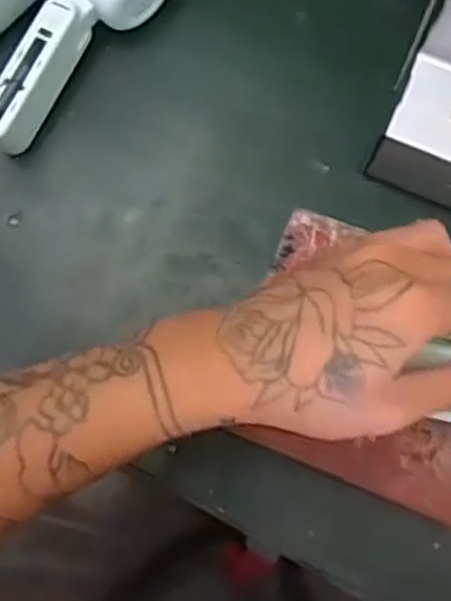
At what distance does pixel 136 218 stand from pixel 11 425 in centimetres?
17.2

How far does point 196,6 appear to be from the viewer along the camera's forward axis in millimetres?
478

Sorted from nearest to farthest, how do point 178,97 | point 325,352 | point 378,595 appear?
point 325,352 < point 378,595 < point 178,97

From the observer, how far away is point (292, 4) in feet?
1.554

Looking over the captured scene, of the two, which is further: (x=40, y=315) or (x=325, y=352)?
(x=40, y=315)

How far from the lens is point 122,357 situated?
330 mm

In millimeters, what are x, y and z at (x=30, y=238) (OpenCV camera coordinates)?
(-128, -42, 467)

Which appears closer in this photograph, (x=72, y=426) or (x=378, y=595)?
(x=72, y=426)

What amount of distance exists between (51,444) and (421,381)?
0.542 ft

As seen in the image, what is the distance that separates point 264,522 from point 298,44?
1.002ft

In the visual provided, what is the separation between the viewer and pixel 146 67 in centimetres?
47.2

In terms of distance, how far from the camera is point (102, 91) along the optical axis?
469 mm

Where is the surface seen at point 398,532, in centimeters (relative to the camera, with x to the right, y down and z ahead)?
(9.7, 12.7, 42.8)

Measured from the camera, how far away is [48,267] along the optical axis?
461 millimetres

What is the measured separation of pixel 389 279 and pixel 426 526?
181 millimetres

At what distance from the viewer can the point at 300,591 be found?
59.3 cm

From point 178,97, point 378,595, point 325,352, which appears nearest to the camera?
point 325,352

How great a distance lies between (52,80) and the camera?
456 millimetres

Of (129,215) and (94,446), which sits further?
(129,215)

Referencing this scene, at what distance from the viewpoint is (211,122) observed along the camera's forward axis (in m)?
0.472

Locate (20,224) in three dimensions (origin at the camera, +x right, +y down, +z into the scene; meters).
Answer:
(-0.135, -0.051, 0.467)

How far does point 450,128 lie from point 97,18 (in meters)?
0.241

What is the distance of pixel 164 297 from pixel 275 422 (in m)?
0.155
